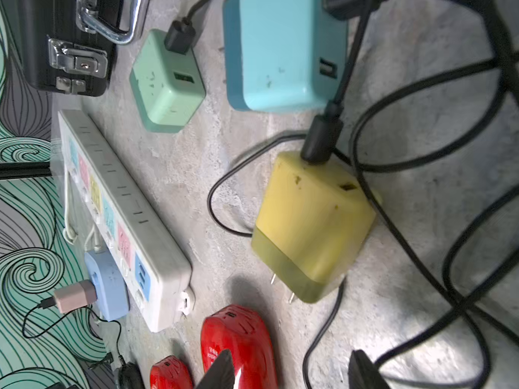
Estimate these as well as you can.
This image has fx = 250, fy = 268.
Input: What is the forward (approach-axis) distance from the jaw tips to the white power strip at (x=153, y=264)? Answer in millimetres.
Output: About 110 mm.
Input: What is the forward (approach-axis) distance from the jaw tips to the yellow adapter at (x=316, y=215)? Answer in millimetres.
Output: About 21 mm.
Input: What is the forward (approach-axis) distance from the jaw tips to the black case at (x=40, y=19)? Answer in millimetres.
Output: About 179 mm.
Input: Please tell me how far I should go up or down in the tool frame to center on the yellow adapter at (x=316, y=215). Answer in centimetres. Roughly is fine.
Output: Up by 5 cm.
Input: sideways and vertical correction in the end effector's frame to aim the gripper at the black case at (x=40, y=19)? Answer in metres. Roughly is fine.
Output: Left by 0.20 m, then up by 0.13 m.
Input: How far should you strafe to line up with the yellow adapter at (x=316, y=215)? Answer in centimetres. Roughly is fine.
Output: Right by 1 cm.
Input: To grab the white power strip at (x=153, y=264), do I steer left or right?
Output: Left.
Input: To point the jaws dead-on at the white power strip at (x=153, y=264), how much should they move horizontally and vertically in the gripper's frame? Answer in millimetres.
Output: Left by 112 mm, then down by 37 mm.
